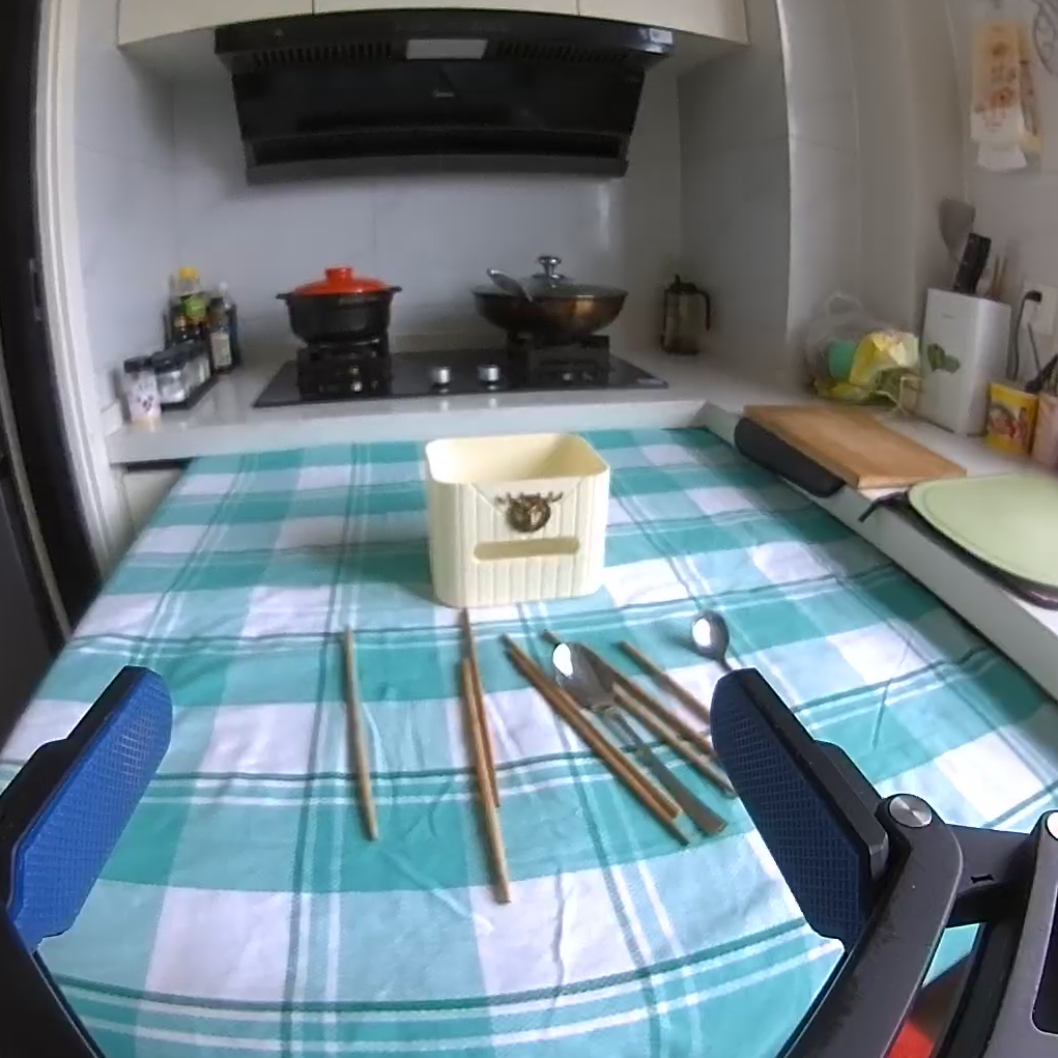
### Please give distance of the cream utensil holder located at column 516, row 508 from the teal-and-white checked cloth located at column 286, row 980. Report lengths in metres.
My estimate is 0.410 m.

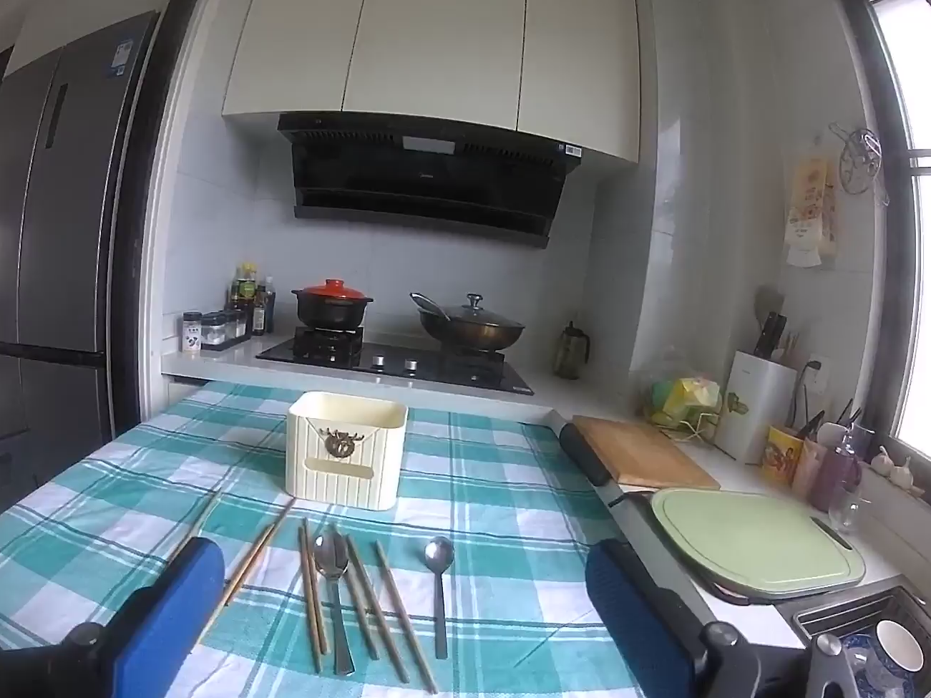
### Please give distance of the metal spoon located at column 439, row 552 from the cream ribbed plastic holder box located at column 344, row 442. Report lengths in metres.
My estimate is 0.190 m.

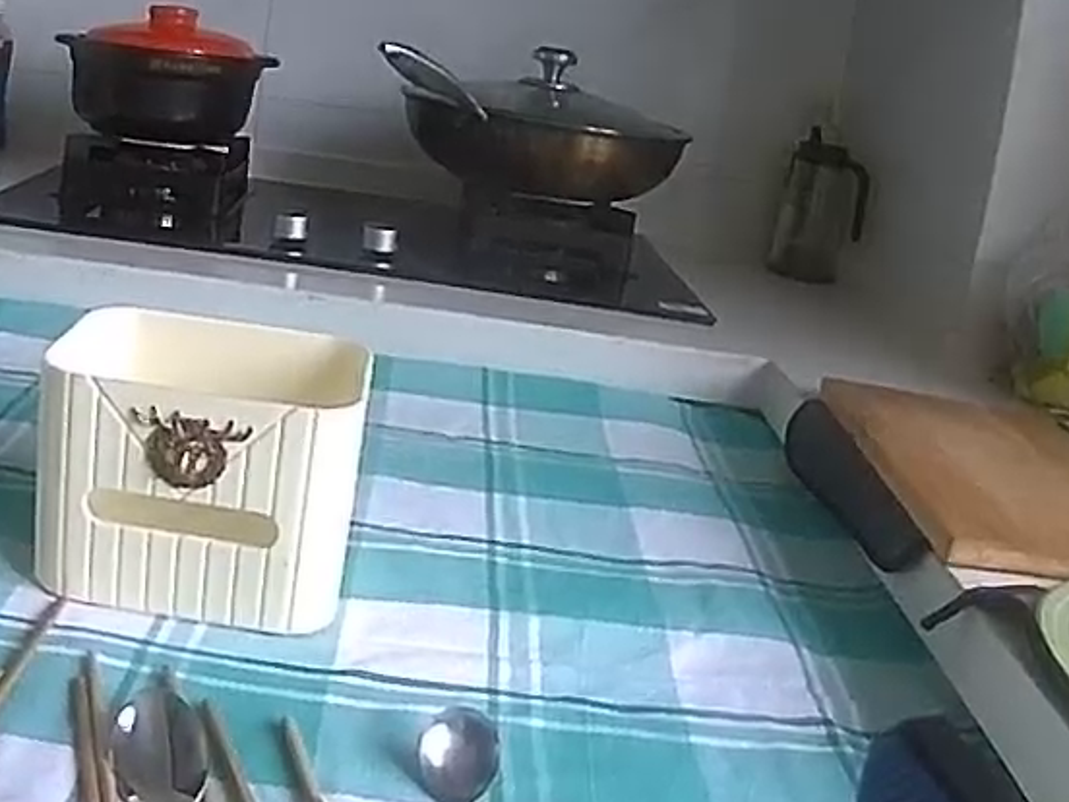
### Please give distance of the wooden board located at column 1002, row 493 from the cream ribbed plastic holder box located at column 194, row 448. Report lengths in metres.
My estimate is 0.519 m.

